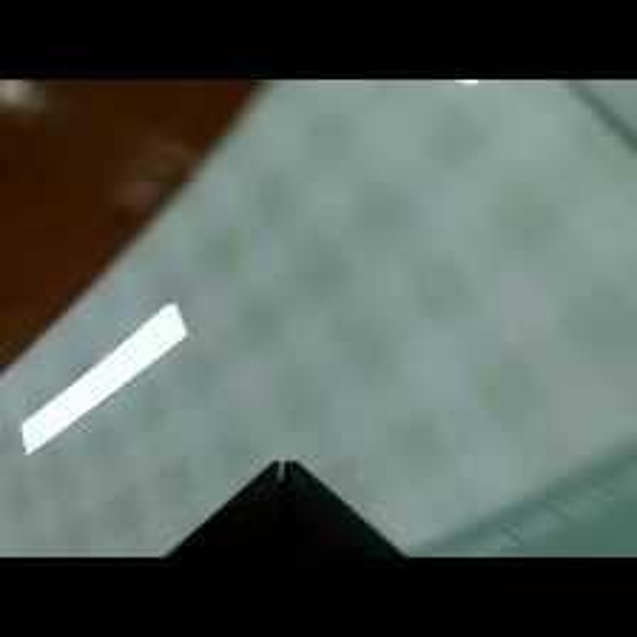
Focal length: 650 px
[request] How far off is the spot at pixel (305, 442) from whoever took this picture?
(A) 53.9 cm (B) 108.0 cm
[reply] (A)
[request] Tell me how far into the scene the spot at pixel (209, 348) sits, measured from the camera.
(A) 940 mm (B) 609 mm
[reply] (B)
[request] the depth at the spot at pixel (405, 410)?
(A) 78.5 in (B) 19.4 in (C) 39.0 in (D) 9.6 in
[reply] (B)
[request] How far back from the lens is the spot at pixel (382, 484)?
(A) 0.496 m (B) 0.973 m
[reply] (A)
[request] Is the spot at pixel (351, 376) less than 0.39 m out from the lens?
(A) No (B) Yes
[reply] (A)
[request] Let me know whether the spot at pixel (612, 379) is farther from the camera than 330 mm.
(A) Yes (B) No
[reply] (A)
